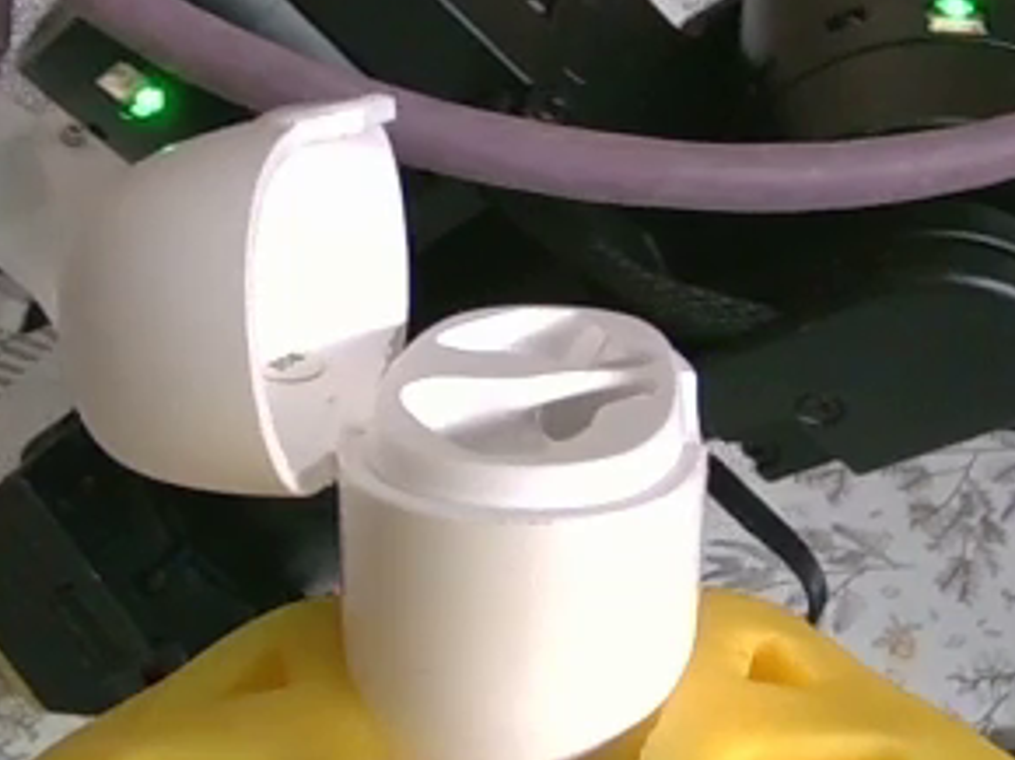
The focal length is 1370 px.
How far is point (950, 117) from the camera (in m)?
0.16
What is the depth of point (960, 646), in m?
0.41
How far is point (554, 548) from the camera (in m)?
0.07
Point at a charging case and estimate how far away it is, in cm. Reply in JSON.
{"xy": [526, 523], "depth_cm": 6.7}
